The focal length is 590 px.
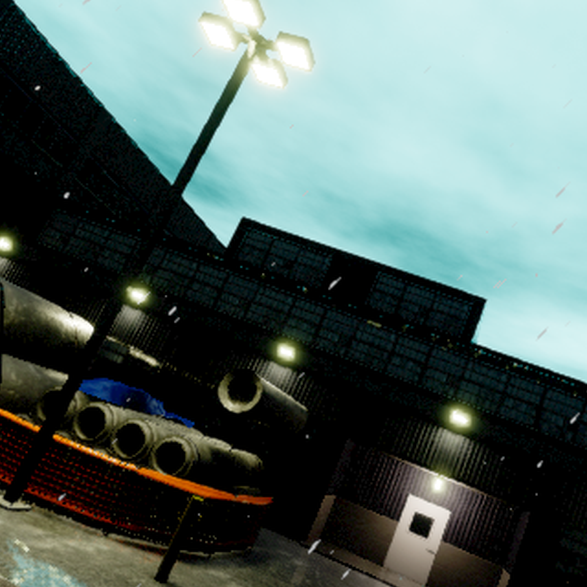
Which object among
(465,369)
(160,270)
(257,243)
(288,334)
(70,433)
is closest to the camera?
(70,433)

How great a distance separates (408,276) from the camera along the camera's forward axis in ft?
75.8

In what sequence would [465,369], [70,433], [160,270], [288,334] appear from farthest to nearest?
1. [160,270]
2. [288,334]
3. [465,369]
4. [70,433]

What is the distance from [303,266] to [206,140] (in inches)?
504

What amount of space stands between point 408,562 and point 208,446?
862 centimetres

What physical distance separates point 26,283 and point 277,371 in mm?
10321

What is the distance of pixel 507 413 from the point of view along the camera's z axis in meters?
17.7

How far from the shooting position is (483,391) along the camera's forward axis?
18.1 metres

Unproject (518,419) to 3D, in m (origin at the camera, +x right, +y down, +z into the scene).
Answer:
(7.14, 4.01, 17.57)

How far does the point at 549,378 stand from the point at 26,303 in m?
15.4

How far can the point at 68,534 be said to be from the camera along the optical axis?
400 inches

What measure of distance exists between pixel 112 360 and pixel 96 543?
12.1m

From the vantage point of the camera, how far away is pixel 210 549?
11.9 metres

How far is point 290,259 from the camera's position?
24.8 meters

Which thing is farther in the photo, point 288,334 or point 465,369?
point 288,334

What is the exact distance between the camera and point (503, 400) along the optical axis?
17.9m

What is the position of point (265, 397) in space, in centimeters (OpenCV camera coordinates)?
(-61, 258, 1458)

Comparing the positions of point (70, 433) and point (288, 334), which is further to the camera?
point (288, 334)

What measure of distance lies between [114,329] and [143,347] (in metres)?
1.37

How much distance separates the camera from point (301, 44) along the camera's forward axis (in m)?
12.0

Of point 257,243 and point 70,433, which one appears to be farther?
point 257,243

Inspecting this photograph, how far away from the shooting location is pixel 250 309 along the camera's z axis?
21.1 m

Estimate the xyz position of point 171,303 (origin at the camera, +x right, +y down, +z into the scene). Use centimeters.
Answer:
(-416, 43, 2178)
